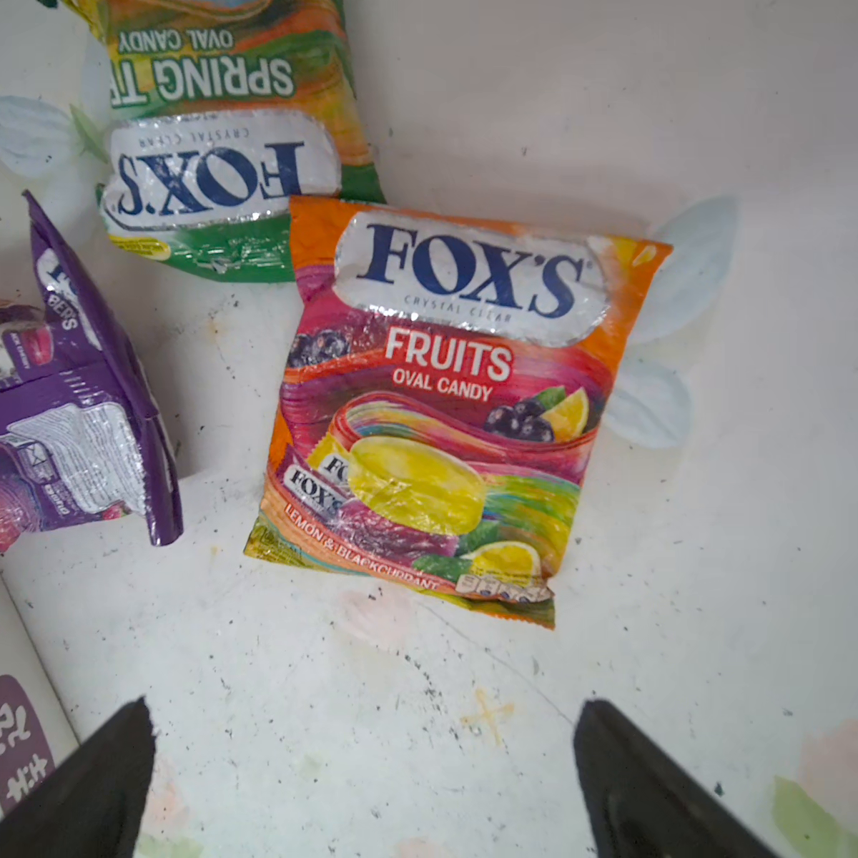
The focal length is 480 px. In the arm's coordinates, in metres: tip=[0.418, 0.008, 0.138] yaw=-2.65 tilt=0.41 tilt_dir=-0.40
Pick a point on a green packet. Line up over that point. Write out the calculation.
Green packet: pixel (237, 129)
Spot straight below the gripper: (424, 555)
Gap right in the picture ≈ -0.063 m
Gap up in the picture ≈ 0.141 m
Picture right, in the arm's axes = (cos(yaw), sin(yaw)) = (cos(-2.65), sin(-2.65)) = (-0.882, -0.472)
Picture up, in the arm's axes = (-sin(yaw), cos(yaw)) = (0.472, -0.882)
Move = gap right · picture right + gap up · picture up = -0.063 · (-0.882, -0.472) + 0.141 · (0.472, -0.882) = (0.122, -0.095) m
Goal = tip + move = (0.418, 0.008) + (0.122, -0.095) = (0.540, -0.087) m
Distance to move = √(0.122² + (-0.095)²) = 0.155 m
Lined up to begin with (within 0.02 m)? 0.155 ≥ 0.02, so no
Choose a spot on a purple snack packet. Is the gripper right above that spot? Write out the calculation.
Purple snack packet: pixel (32, 412)
Spot straight below the gripper: (424, 555)
Gap right in the picture ≈ -0.161 m
Gap up in the picture ≈ 0.051 m
Picture right, in the arm's axes = (cos(yaw), sin(yaw)) = (cos(-2.65), sin(-2.65)) = (-0.882, -0.472)
Picture up, in the arm's axes = (-sin(yaw), cos(yaw)) = (0.472, -0.882)
Move = gap right · picture right + gap up · picture up = -0.161 · (-0.882, -0.472) + 0.051 · (0.472, -0.882) = (0.166, 0.031) m
Goal = tip + move = (0.418, 0.008) + (0.166, 0.031) = (0.584, 0.039) m
Distance to move = √(0.166² + 0.031²) = 0.169 m
Lined up (within 0.02 m)? 0.169 ≥ 0.02, so no
